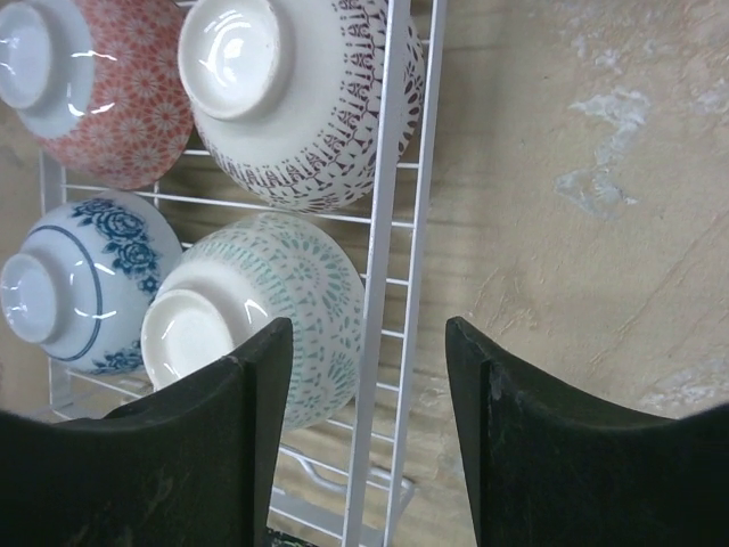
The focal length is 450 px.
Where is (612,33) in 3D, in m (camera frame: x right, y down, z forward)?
(0.110, -0.113, 0.203)

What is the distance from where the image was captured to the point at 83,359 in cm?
24.0

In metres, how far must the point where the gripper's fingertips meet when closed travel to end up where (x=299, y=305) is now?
0.044

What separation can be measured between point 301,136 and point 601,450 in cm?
15.1

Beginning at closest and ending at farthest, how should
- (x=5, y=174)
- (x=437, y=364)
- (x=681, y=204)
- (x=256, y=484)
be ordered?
(x=256, y=484), (x=681, y=204), (x=437, y=364), (x=5, y=174)

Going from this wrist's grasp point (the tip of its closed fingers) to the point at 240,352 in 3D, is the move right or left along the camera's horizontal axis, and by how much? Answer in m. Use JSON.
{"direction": "left", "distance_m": 0.032}

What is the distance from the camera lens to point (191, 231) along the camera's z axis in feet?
1.037

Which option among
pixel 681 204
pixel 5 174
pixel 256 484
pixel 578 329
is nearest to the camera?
pixel 256 484

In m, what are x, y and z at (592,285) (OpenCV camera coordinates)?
(0.108, 0.003, 0.218)

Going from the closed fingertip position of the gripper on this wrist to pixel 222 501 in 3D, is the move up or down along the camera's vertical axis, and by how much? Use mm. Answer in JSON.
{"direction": "down", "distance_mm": 25}

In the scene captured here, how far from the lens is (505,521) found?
0.086 metres

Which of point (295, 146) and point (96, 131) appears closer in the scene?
point (295, 146)

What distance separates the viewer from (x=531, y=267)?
229 millimetres

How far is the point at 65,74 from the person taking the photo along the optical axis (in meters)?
0.205

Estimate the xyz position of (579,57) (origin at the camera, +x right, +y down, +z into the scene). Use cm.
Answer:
(9.8, -10.5, 20.9)

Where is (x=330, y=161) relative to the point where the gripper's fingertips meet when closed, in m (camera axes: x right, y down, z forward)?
(-0.015, -0.063, 0.027)

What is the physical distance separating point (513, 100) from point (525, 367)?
169 millimetres

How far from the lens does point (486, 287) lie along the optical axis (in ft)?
0.784

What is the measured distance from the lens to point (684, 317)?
204 mm

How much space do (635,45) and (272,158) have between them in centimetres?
17.0

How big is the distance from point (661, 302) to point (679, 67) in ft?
0.344

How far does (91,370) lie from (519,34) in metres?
0.288

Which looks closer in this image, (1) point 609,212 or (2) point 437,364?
(1) point 609,212

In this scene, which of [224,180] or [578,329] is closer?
[578,329]

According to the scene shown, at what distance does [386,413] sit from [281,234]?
0.438 feet

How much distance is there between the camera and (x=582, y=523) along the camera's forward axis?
0.199 feet

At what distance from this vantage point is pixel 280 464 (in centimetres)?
30.8
